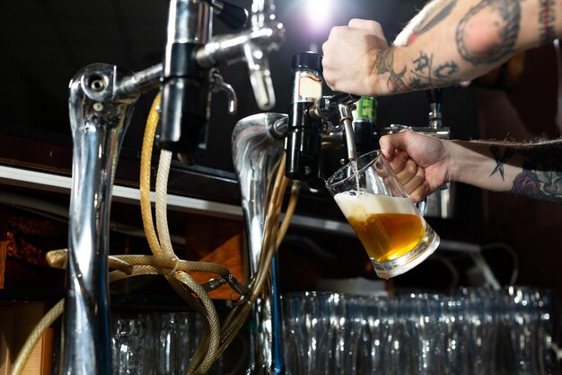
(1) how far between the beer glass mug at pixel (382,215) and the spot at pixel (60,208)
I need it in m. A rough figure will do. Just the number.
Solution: 0.5
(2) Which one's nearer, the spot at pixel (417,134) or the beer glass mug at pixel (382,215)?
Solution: beer glass mug at pixel (382,215)
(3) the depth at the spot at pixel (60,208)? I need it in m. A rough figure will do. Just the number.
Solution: 1.5
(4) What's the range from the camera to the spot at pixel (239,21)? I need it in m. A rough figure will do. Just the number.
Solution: 1.2
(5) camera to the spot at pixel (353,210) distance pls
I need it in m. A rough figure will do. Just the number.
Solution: 1.3
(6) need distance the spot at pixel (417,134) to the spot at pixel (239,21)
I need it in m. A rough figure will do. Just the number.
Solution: 0.4
